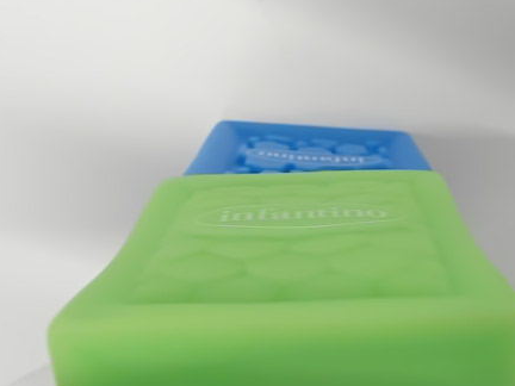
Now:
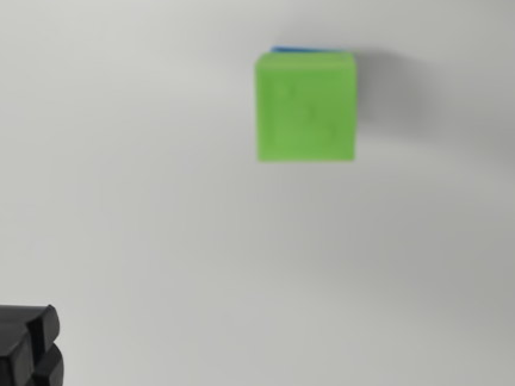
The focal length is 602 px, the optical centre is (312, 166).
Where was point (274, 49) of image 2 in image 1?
[225, 131]
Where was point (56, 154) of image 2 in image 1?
out of view
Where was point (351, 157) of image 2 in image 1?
out of view
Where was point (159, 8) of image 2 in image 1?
out of view
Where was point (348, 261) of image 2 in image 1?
out of view
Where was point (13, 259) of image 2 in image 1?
out of view
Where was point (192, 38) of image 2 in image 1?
[17, 104]
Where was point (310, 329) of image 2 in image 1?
out of view
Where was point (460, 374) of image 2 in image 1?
out of view
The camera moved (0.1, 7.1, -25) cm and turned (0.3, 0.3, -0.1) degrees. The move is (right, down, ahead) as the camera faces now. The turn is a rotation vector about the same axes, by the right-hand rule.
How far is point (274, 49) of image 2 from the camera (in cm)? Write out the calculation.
Match in image 1: (225, 131)
Lens distortion: small
Corrected for the turn = (225, 131) rotated by (-0.3, -0.3, 0.1) degrees = (222, 134)
Shift in y = 134 - 49 = 85 px
Pixels from centre = 134 - 166 = -32 px
Depth = (focal length * move down - pixels from centre * move ahead) / shift = (602 * 7.1 - (-32) * (-25)) / 85 = (4274.2 - 800) / 85 = 3474.2 / 85 = 40.9 cm
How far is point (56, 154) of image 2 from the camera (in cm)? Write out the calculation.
Match in image 1: out of view, so can't triangulate
Depth by eye ≈ 43.6 cm
